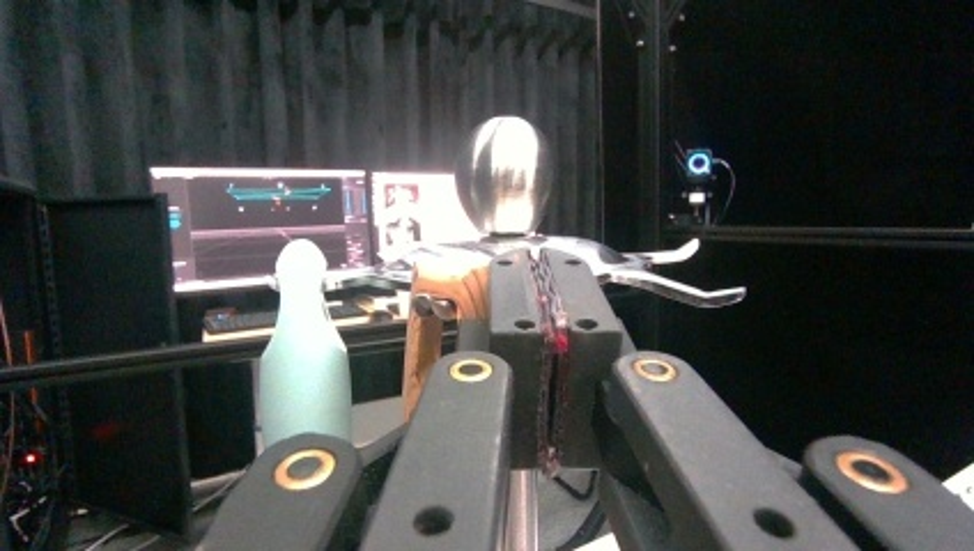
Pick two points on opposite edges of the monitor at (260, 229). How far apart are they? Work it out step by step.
Physical size ≈ 34.9 cm
Edge pixels: (260, 168), (260, 285)
Size in pixels = 285 − 168 = 117 px
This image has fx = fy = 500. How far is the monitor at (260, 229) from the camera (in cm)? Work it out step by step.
Distance from the camera = focal length × physical size / size in pixels = 500 × 34.9 / 117 = 149.1 cm
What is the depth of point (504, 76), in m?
2.373
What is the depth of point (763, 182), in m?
1.276
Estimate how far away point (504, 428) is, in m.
0.061
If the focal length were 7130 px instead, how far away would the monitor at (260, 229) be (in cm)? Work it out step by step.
Distance from the camera = focal length × physical size / size in pixels = 7130 × 34.9 / 117 = 2126.8 cm
